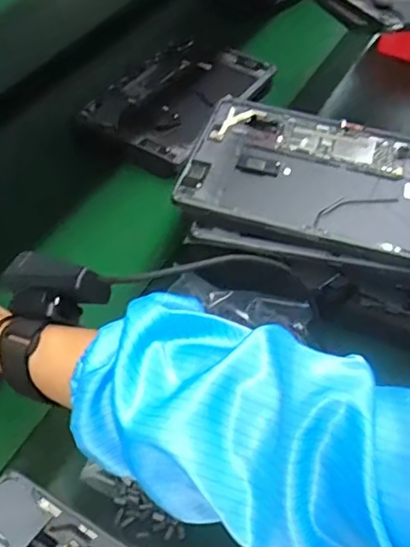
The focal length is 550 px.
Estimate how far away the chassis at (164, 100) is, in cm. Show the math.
Edges: (77, 124), (276, 67)
True size ~ 27.0 cm
Size in pixels = sqrt((276 - 77)**2 + (124 - 67)**2) = 207 px
Depth = focal length * true size / size in pixels = 550 * 27.0 / 207 = 71.7 cm
